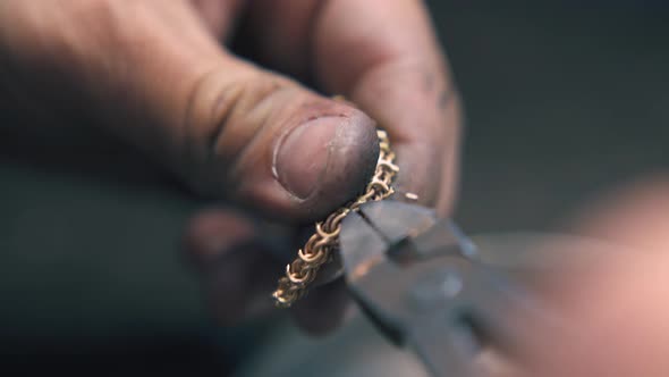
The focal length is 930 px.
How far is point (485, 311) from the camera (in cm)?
14.7
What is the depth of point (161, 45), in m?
0.185
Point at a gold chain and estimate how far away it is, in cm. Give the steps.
Position in the image: (331, 232)
Edges: (277, 304), (392, 152)
Apparent size = √((392 − 277)² + (304 − 152)²) = 191 px
Real size ≈ 3.4 cm
Distance = focal length × real size ÷ apparent size = 930 × 3.4 ÷ 191 = 16.6 cm
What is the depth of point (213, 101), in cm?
17.9
